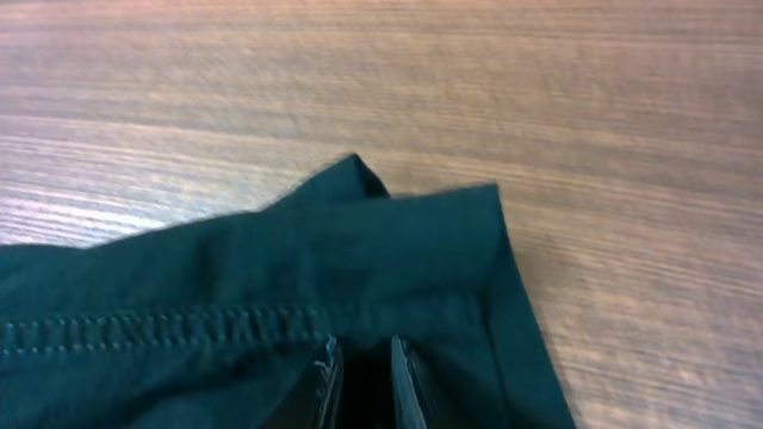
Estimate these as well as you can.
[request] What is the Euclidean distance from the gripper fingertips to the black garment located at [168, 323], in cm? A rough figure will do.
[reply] Approximately 7 cm.
